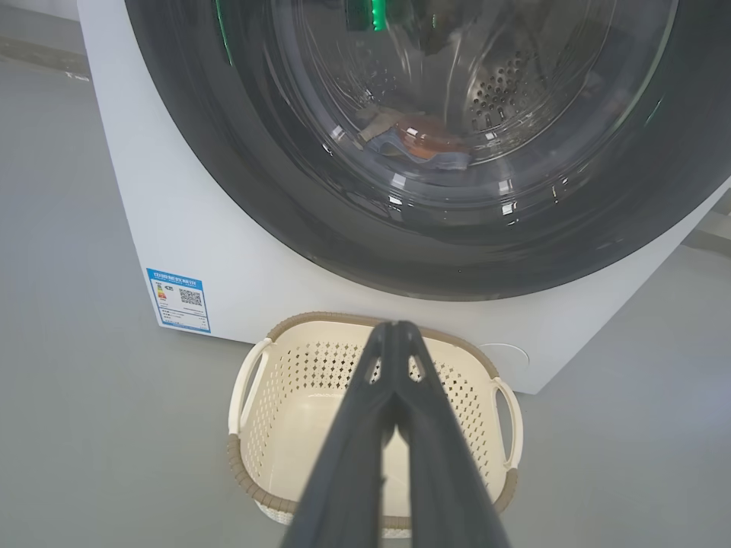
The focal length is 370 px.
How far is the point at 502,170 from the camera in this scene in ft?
1.161

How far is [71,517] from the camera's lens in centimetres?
37.6

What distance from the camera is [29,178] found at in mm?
708

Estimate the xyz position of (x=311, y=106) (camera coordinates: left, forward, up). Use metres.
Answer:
(0.048, 0.328, 0.148)

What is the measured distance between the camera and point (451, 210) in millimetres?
359

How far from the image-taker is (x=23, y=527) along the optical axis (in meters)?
0.362

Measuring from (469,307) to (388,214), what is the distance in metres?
0.175

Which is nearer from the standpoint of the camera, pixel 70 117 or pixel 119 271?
pixel 119 271

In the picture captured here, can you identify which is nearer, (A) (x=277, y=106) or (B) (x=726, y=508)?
(A) (x=277, y=106)

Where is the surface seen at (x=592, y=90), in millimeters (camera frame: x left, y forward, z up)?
(-194, 290, 158)

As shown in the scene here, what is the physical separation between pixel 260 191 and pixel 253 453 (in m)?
0.268

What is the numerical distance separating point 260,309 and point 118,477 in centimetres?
22.6

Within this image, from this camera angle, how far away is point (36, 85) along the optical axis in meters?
0.920

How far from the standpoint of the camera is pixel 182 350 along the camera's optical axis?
0.535m

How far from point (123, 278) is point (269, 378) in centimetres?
33.3

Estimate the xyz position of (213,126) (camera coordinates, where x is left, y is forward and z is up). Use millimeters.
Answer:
(120, 302, 117)

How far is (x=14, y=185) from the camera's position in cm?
69.1

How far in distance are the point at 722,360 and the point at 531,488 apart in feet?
2.008

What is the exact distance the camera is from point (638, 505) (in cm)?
45.4

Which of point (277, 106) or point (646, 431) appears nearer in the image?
point (277, 106)

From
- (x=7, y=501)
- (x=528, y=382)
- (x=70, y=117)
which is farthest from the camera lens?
(x=70, y=117)

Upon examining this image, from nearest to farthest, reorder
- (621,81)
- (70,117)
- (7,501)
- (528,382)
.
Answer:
(621,81)
(7,501)
(528,382)
(70,117)

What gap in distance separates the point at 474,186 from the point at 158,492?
1.502 feet
